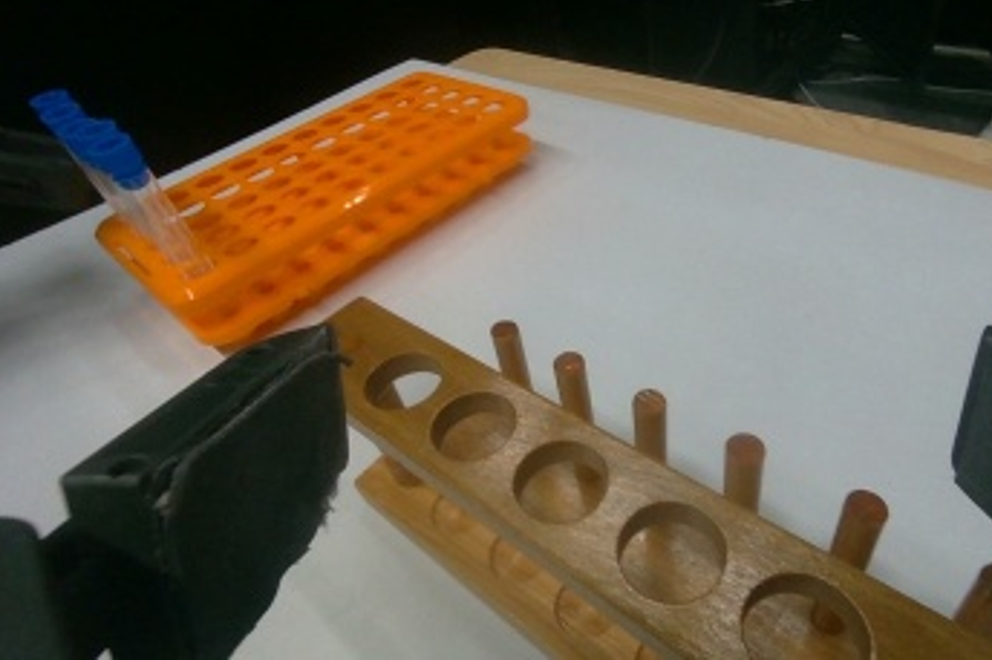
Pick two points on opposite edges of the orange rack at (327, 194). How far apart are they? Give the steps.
Real size ≈ 23.6 cm
Edges: (151, 293), (525, 106)
Size in the image = sqrt((525 - 151)^2 + (293 - 106)^2) = 418 px
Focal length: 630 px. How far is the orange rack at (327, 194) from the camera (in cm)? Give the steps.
Depth = focal length * real size / size in the image = 630 * 23.6 / 418 = 35.6 cm
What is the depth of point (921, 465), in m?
0.233
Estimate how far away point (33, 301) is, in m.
0.394
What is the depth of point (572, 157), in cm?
44.5
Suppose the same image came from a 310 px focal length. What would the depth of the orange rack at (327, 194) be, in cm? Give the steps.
Depth = focal length * real size / size in the image = 310 * 23.6 / 418 = 17.5 cm
